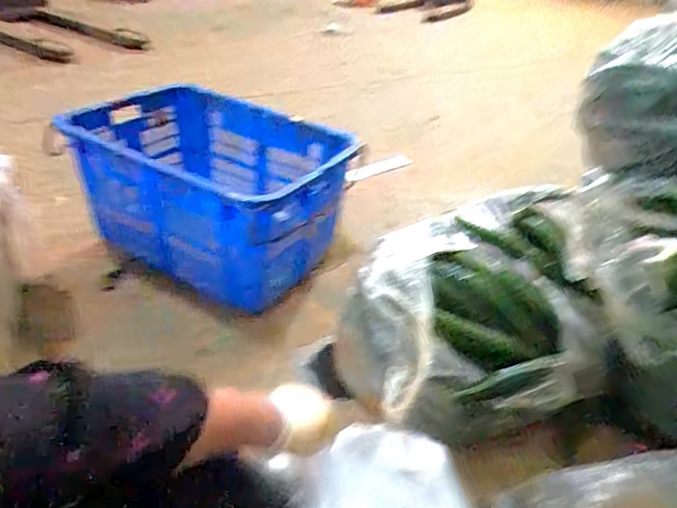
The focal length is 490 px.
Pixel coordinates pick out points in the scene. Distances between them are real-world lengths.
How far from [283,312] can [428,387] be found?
2.055 feet

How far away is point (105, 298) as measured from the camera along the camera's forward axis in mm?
1226

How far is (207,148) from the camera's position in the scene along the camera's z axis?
4.876 feet

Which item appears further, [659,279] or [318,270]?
[318,270]

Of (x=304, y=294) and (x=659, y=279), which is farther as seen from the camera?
(x=304, y=294)

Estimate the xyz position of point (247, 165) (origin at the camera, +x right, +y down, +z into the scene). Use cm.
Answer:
(-28.7, -27.8, 155.6)

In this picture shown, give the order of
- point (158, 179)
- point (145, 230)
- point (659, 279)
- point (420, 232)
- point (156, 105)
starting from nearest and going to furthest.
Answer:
1. point (659, 279)
2. point (420, 232)
3. point (158, 179)
4. point (145, 230)
5. point (156, 105)

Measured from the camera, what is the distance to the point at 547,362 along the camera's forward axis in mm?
719

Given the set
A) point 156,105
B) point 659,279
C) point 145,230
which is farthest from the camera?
point 156,105

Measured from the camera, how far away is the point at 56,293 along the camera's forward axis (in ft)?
3.903

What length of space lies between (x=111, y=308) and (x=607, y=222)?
3.652 feet

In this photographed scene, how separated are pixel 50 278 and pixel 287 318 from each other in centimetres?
57.1

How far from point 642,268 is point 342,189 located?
0.727 metres

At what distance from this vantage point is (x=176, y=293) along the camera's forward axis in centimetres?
125.1

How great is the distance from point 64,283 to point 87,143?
34.1 cm

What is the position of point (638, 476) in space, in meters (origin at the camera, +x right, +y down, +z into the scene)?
(0.407, 0.301, 0.670)

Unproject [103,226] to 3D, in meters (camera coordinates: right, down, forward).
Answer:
(-0.611, -0.071, 1.280)

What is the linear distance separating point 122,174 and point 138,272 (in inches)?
9.93

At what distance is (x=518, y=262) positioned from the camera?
822 mm

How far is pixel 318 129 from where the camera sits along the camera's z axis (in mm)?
1352

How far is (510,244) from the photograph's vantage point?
2.932 feet

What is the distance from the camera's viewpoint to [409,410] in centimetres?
70.3
